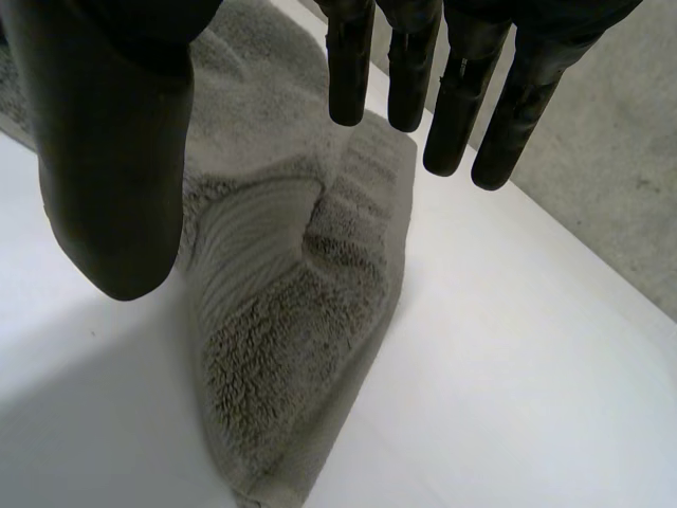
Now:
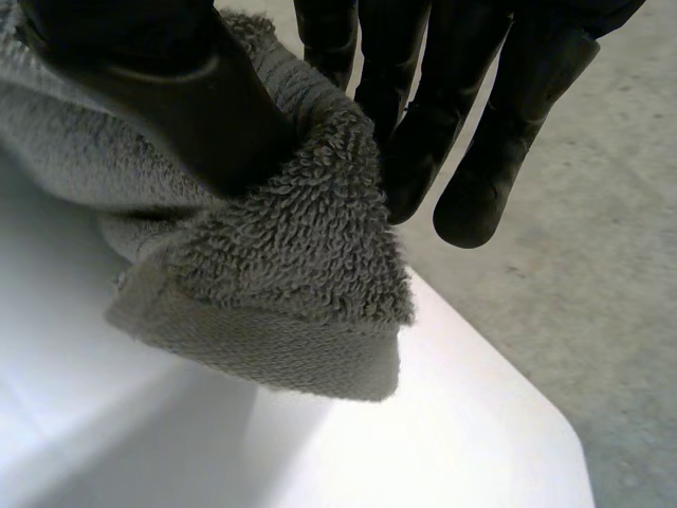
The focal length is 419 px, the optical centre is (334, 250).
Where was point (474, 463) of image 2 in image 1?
[633, 375]
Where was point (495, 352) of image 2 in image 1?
[619, 276]
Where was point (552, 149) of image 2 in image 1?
out of view
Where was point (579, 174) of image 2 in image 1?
out of view
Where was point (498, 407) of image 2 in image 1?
[638, 327]
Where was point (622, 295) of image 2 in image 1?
out of view
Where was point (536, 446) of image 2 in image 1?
out of view
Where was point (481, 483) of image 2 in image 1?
[646, 395]
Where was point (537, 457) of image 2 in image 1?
out of view
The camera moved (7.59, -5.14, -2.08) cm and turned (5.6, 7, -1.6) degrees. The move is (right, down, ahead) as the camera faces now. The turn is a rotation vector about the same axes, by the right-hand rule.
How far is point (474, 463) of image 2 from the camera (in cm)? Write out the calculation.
Match in image 1: (633, 375)
Lens distortion: small
With the camera's turn undone = (633, 375) rotated by (-5.6, -7, 1.6) degrees = (566, 417)
Disparity in x = 566 - 474 = 92 px
Pixels from centre = 566 - 334 = 232 px
Depth = (focal length * move right - pixels from centre * move ahead) / disparity = (419 * 7.59 - 232 * (-2.08)) / 92 = (3180.21 - (-482.56)) / 92 = 3662.77 / 92 = 39.8 cm
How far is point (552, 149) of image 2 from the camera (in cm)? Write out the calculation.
Match in image 1: out of view, so can't triangulate
Depth by eye ≈ 55.9 cm
